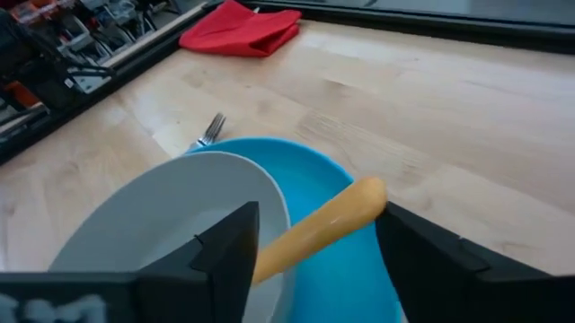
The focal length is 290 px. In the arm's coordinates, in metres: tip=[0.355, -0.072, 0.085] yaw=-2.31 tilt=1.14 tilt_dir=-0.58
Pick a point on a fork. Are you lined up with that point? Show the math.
Fork: at (214, 129)
Spot straight below the gripper: (323, 224)
Offset right in the picture ≈ -0.127 m
Offset up in the picture ≈ 0.186 m
Picture right, in the arm's axes = (cos(yaw), sin(yaw)) = (cos(-2.31), sin(-2.31)) = (-0.674, -0.739)
Picture up, in the arm's axes = (-sin(yaw), cos(yaw)) = (0.739, -0.674)
Move = offset right × picture right + offset up × picture up = -0.127 × (-0.674, -0.739) + 0.186 × (0.739, -0.674) = (0.223, -0.032) m
New position = tip + move = (0.355, -0.072) + (0.223, -0.032) = (0.578, -0.104) m
Length of the move = √(0.223² + (-0.032)²) = 0.225 m
Lined up (within 0.02 m)? 0.225 ≥ 0.02, so no
